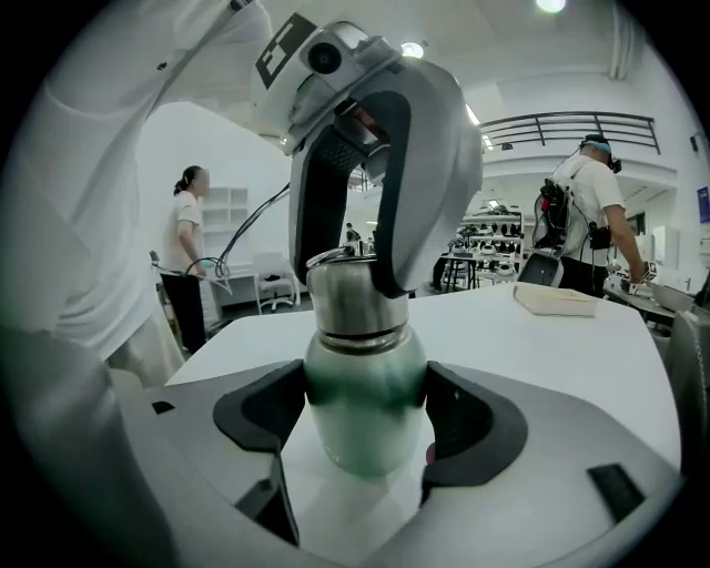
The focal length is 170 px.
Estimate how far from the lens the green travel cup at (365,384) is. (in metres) Its depth is about 0.061 m.
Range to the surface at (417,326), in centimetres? It's about 29.3 cm away.
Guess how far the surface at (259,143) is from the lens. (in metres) Roughly 2.245 m.
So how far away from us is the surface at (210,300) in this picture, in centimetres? Somewhere near 180.1 cm.
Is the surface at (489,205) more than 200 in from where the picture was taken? no
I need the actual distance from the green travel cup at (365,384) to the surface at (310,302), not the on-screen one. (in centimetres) Roughly 281.4 cm in a straight line.
